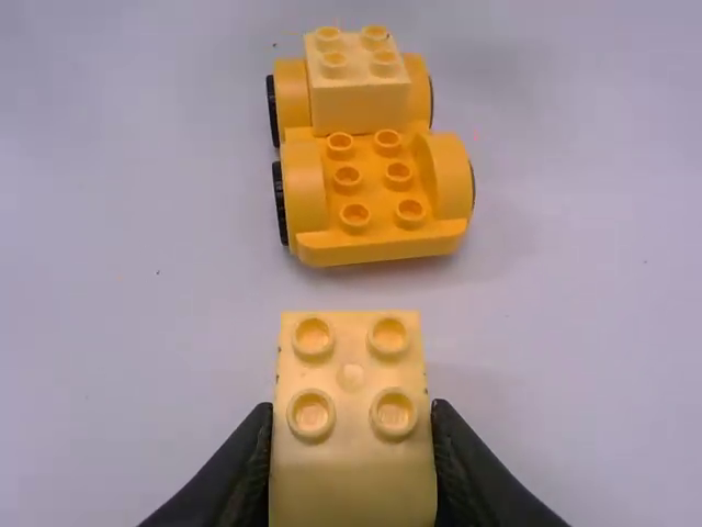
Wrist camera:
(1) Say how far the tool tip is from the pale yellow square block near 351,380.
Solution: 0.011 m
